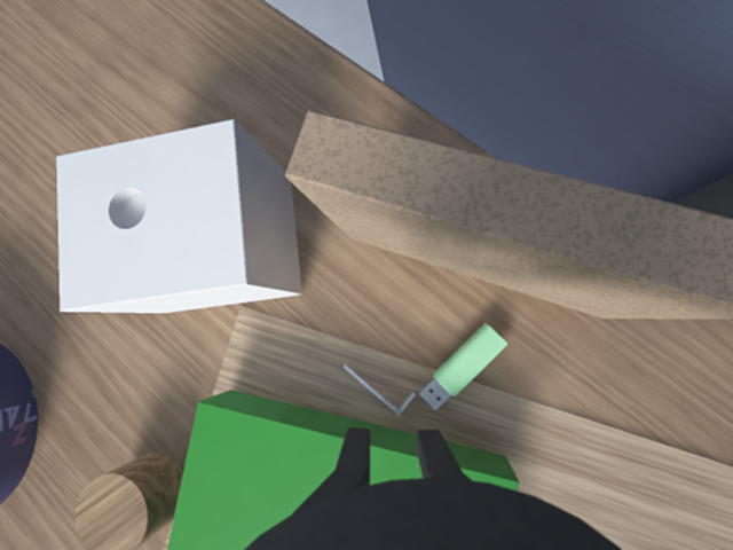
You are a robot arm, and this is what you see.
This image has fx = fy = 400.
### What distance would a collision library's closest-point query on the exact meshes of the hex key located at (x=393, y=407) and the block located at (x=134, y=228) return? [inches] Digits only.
1.9

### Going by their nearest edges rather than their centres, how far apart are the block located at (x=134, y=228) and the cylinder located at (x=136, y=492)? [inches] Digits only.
3.2

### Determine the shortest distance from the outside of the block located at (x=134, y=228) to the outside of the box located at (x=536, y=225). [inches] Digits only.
1.3

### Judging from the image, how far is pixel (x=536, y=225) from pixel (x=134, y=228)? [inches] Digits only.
6.4

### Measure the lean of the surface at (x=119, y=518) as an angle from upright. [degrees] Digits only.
90

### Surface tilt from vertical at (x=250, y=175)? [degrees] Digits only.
0

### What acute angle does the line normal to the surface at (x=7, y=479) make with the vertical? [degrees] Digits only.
84

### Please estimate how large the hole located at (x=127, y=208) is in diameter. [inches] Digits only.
0.7

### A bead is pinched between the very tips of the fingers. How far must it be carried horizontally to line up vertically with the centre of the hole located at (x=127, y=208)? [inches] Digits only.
5.9

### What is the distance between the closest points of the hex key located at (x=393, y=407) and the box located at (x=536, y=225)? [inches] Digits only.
2.7

